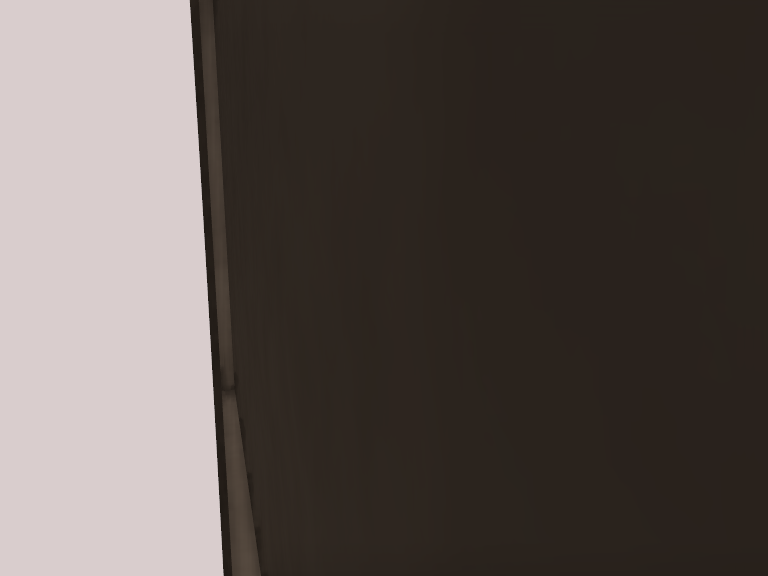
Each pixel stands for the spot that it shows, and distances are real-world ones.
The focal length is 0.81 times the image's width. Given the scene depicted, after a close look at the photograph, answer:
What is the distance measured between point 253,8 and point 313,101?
0.719 meters

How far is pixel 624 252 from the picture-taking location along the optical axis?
157mm

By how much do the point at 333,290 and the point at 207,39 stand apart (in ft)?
15.385

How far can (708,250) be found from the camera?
0.130 m

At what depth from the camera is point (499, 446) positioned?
235 millimetres

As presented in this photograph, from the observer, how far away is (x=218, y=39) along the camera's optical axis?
3716mm

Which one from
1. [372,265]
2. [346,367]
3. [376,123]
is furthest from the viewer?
[346,367]

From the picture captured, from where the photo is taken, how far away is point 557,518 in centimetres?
19.6

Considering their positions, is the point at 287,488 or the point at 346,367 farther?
the point at 287,488

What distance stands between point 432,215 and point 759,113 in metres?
0.182

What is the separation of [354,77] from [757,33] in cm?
33.8

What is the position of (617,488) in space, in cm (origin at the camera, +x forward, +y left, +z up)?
(16.5, -6.2, -5.3)

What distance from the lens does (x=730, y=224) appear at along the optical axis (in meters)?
0.124

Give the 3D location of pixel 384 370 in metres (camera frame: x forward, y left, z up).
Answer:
(0.393, 0.000, -0.052)

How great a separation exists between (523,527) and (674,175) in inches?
5.39

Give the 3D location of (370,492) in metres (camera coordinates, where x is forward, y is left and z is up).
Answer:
(0.452, 0.010, -0.148)

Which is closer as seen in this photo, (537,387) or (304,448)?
(537,387)

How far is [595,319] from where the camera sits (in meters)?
0.171

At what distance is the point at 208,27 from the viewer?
183.24 inches

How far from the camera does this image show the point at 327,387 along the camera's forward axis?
1.997 ft

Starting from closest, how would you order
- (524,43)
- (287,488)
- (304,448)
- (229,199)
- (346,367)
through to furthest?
(524,43) → (346,367) → (304,448) → (287,488) → (229,199)

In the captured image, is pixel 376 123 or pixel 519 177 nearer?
pixel 519 177
